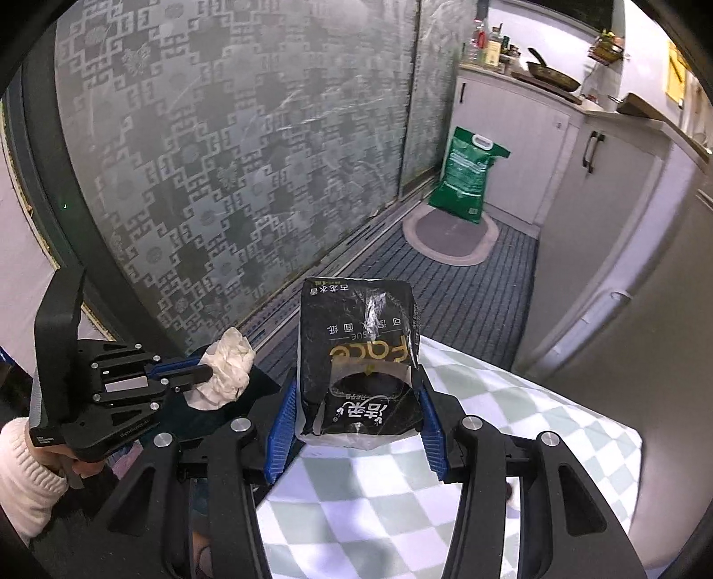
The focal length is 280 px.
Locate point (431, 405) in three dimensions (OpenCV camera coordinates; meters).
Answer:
(0.027, 0.037, 0.089)

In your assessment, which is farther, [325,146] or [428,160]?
[428,160]

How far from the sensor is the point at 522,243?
111.4cm

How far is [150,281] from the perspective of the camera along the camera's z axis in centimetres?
34.3

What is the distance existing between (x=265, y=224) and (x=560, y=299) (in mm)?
677

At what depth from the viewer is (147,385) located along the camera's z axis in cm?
15.9

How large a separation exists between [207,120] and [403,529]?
0.50m

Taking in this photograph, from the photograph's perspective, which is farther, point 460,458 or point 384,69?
point 384,69

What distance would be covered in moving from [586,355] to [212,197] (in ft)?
2.43

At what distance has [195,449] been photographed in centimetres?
6.5

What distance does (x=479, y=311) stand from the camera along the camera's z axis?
0.83 metres

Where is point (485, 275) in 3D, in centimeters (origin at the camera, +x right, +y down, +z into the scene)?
(49.0, -9.7, 95.0)

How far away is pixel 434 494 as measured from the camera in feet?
0.47

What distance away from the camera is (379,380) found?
95mm

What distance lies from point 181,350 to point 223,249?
0.22 meters

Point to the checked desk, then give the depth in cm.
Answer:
(490, 392), 18.3 cm

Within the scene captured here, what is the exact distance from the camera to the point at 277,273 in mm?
630

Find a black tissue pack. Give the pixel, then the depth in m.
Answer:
[358,361], 0.099 m

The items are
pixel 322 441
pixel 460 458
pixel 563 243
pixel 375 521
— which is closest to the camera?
pixel 460 458
